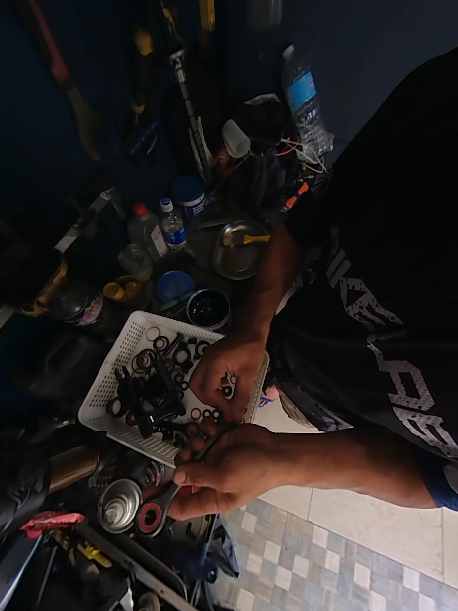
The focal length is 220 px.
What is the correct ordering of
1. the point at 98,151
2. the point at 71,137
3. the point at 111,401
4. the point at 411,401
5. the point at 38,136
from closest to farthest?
the point at 411,401 → the point at 38,136 → the point at 71,137 → the point at 98,151 → the point at 111,401

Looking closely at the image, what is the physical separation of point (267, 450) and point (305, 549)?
52.86 inches

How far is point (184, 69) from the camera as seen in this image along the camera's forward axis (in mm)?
513

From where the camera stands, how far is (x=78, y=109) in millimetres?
361

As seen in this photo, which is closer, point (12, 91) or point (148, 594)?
point (12, 91)

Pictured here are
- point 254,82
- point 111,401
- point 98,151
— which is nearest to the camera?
point 98,151

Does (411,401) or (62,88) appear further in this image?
(62,88)

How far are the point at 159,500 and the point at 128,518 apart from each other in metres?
0.127

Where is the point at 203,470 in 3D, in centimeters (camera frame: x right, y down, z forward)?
(-3.0, 18.8, 25.1)

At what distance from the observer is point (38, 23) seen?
11.13 inches

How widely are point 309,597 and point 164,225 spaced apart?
169.2 cm

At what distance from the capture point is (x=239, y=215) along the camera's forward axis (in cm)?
75.2

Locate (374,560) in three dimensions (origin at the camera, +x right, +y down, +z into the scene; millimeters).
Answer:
(688, 1207, 1042)

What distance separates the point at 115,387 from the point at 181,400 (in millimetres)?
157

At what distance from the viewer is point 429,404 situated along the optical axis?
0.645 feet

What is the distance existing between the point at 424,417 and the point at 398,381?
0.035 meters

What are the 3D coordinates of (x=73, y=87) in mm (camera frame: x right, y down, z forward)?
(-242, -338, 342)

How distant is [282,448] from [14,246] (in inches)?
18.18

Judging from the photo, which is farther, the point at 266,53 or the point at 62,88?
the point at 266,53

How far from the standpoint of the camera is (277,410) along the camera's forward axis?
4.257 ft

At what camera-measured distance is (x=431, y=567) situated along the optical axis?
1.030m

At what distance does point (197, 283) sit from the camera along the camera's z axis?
0.623 metres

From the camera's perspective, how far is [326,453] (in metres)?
0.285
